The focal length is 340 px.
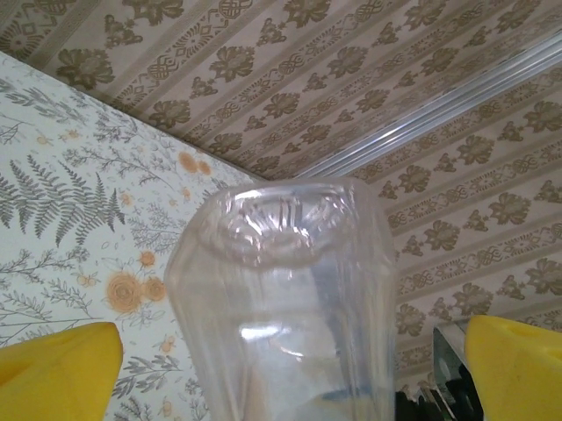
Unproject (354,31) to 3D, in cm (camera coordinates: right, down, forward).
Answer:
(10.6, -27.2, 51.3)

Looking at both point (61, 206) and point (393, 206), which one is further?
point (393, 206)

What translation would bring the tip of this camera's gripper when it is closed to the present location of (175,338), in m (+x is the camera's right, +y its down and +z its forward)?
(-0.130, 0.117, 0.309)

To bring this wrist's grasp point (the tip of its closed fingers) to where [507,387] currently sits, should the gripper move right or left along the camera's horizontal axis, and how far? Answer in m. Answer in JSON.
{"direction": "right", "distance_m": 0.048}

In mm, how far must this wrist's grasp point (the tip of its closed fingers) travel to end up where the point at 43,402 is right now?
56

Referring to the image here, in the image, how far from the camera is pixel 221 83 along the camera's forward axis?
1.755ft

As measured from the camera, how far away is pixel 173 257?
1.494ft

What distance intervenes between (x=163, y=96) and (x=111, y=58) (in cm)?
9.3

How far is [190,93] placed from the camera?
1.747 feet

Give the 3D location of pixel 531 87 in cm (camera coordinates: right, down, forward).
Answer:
(50.2, -25.1, 68.5)

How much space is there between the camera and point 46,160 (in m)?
0.362

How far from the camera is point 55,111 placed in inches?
15.65

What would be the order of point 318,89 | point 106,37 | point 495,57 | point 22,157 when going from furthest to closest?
point 495,57, point 318,89, point 106,37, point 22,157

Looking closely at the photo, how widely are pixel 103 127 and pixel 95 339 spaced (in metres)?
0.438

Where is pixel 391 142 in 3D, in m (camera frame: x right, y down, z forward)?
(0.253, -0.162, 0.805)

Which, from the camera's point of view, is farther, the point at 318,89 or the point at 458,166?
the point at 458,166

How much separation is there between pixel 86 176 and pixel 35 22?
0.575 feet

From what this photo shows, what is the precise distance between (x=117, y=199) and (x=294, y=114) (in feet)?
1.217

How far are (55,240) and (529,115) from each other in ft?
2.711

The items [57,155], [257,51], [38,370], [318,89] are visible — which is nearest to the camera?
[38,370]

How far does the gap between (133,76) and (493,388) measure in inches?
20.62

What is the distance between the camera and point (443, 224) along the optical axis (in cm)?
72.6

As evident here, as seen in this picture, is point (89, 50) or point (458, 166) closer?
point (89, 50)

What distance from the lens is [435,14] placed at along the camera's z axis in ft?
1.730

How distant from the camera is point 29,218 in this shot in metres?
0.321

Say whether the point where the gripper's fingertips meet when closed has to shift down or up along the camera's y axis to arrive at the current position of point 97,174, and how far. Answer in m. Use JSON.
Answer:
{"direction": "up", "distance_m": 0.079}

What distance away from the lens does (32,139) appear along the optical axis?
358 mm
